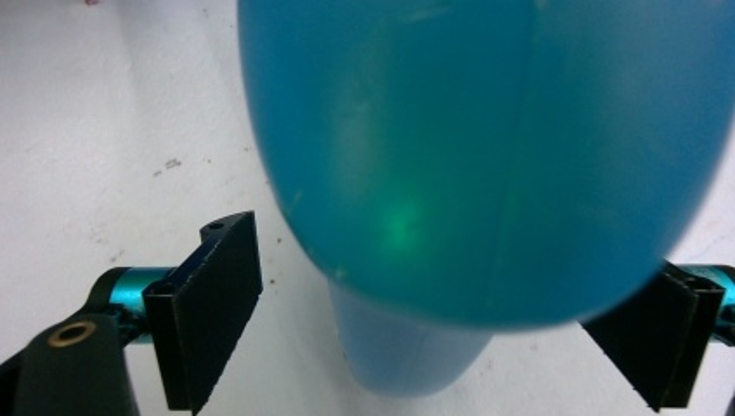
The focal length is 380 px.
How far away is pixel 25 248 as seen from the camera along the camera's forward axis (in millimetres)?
191

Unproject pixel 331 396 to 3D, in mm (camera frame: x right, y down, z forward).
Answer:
(-15, 79, 157)

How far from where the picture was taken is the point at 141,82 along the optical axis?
0.248 m

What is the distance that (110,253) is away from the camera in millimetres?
189

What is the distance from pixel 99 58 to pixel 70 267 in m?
0.159

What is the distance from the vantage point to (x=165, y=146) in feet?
0.728

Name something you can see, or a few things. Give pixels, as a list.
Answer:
- bottle (486,156)

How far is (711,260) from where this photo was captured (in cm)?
18.3

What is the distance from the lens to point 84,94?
0.244 meters

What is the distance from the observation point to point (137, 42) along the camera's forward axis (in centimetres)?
26.8

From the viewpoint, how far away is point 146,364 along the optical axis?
0.164 metres

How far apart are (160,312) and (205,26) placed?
0.274 m

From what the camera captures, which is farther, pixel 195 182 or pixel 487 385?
pixel 195 182

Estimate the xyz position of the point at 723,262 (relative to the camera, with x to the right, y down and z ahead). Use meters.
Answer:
(0.174, 0.027, 0.183)

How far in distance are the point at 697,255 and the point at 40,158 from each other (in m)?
0.360

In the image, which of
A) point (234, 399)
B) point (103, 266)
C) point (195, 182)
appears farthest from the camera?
point (195, 182)

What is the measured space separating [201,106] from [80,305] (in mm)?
129

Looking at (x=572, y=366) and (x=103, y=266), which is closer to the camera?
(x=572, y=366)
